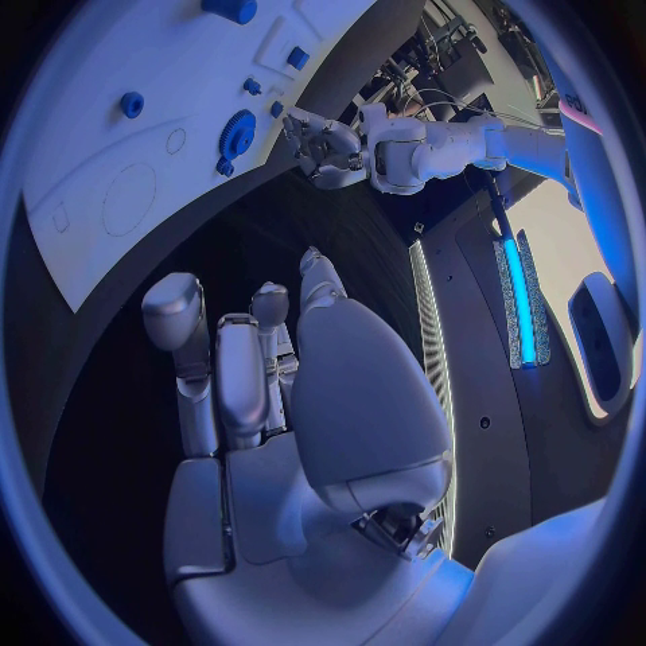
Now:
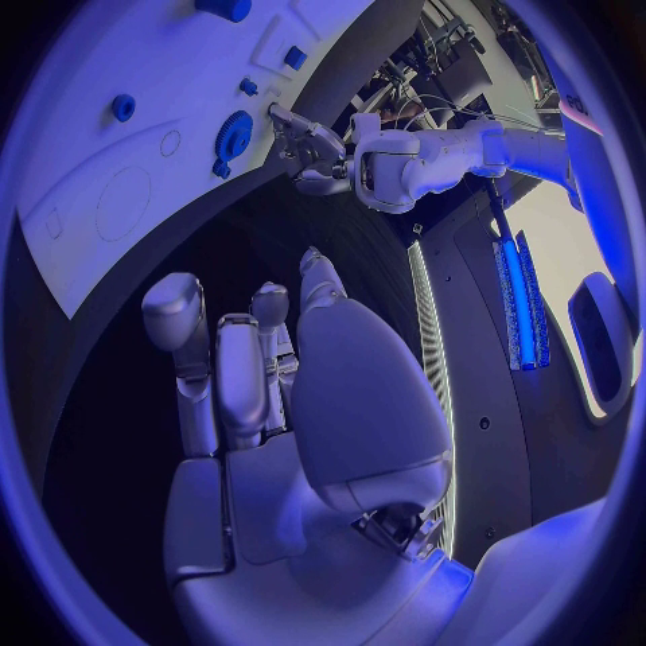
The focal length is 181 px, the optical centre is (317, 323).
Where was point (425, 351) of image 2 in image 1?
[427, 352]
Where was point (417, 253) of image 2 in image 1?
[419, 252]
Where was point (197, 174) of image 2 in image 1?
[201, 171]
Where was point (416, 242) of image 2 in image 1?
[417, 241]
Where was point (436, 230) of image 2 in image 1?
[438, 229]
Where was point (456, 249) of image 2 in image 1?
[458, 249]
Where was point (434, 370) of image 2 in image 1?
[435, 371]
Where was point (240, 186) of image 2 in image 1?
[243, 184]
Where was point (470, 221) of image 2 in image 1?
[471, 220]
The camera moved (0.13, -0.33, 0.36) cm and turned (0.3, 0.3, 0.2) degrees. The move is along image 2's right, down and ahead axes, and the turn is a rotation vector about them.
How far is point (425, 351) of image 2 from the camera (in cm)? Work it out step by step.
In image 1: (427, 352)
Lens distortion: too large to triangulate
Depth ≈ 142.6 cm
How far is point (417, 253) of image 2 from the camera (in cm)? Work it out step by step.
In image 1: (419, 252)
Lens distortion: too large to triangulate
Depth ≈ 208.2 cm
